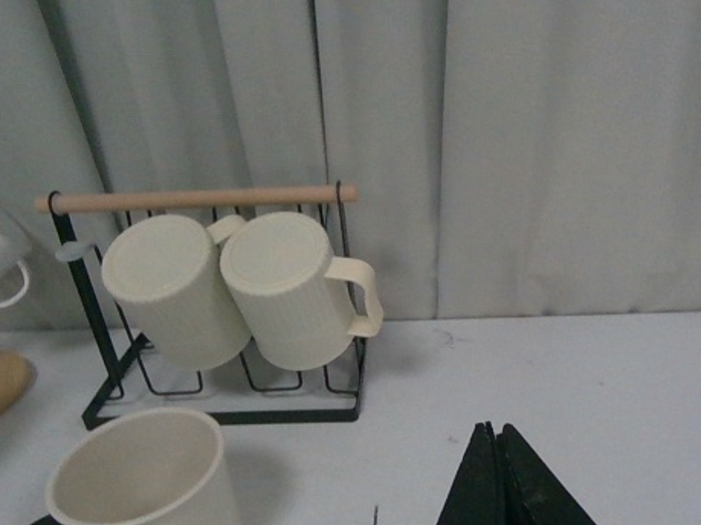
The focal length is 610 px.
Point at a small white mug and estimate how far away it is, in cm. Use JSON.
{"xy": [286, 276], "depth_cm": 40.2}
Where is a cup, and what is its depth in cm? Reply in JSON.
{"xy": [142, 501], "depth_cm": 39.2}
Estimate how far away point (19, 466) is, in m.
0.469
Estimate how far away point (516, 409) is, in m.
0.511
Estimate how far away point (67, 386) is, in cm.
55.6
